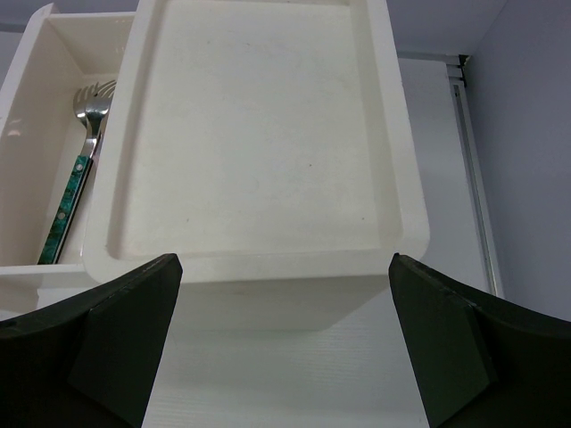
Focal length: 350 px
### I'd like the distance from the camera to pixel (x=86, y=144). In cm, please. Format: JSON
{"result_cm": 31.6}

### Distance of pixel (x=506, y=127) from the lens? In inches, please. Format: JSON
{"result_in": 20.6}

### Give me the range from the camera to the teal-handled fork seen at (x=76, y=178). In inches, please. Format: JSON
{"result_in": 11.9}

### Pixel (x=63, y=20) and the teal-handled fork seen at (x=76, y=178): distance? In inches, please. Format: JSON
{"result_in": 5.7}

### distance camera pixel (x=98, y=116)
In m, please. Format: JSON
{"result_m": 0.323}

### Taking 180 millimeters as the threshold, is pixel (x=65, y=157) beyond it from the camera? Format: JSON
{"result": true}

